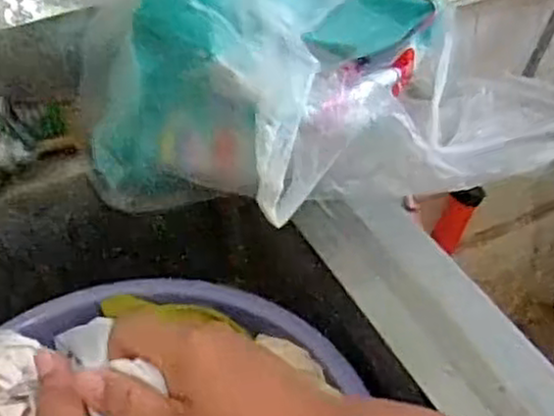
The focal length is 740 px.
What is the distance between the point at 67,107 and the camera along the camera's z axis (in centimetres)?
61.4

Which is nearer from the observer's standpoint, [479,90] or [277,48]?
[277,48]

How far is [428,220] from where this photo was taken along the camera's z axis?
39.47 inches

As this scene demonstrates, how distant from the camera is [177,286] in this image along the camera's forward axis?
569 millimetres

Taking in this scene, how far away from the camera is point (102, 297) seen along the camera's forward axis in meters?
0.560

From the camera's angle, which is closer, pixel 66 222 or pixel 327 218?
pixel 327 218

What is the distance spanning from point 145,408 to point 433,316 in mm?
203

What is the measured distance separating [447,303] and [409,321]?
1.06 inches

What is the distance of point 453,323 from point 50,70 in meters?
0.380

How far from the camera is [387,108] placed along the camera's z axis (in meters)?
0.518

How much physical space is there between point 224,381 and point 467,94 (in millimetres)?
345

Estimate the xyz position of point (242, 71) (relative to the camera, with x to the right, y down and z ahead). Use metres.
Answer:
(-0.021, -0.082, 0.448)

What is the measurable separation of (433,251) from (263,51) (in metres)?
0.175

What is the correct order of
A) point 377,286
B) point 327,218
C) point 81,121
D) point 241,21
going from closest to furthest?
point 241,21, point 377,286, point 327,218, point 81,121

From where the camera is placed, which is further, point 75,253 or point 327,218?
point 75,253

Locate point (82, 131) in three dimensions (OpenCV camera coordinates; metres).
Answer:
(-0.159, -0.062, 0.605)

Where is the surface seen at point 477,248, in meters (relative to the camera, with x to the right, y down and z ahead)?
(0.328, 0.067, 1.217)

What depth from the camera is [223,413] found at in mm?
331

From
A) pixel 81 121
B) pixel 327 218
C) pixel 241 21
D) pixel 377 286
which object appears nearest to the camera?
pixel 241 21

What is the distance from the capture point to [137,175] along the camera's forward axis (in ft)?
1.846

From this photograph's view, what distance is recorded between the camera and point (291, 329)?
1.797 feet

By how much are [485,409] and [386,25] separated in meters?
0.286

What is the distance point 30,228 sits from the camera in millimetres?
605
